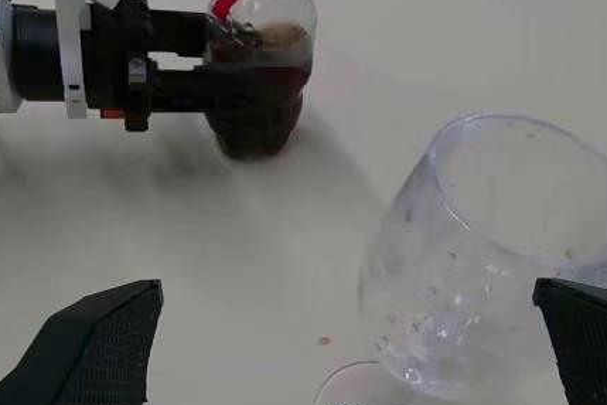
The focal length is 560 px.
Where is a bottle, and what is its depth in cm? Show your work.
Pixel: (261, 10)
Edges: (208, 30), (313, 37)
Size in the image = sqrt((313 - 208)**2 + (37 - 30)**2) = 105 px
Actual size ~ 6.1 cm
Depth = focal length * actual size / size in the image = 560 * 6.1 / 105 = 32.5 cm
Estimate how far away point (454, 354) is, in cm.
16.3
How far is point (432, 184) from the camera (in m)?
0.14
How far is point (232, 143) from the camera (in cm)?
36.9
